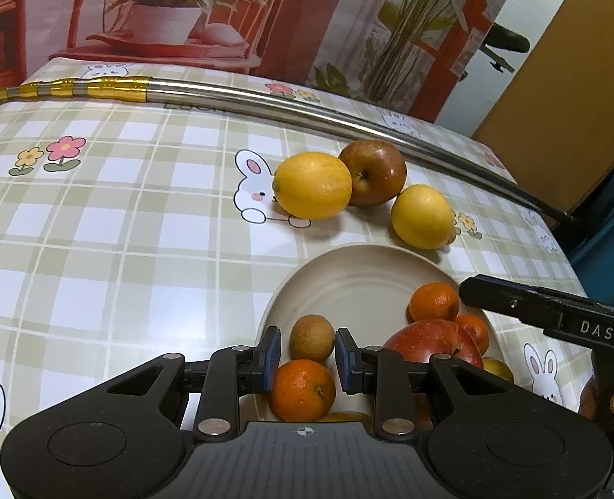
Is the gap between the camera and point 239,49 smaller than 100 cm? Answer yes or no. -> Yes.
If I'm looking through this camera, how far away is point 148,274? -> The depth is 18.3 cm.
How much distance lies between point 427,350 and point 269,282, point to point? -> The distance is about 11.6 cm.
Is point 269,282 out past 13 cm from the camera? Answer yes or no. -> Yes.
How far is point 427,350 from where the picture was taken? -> The depth is 14.0 cm.
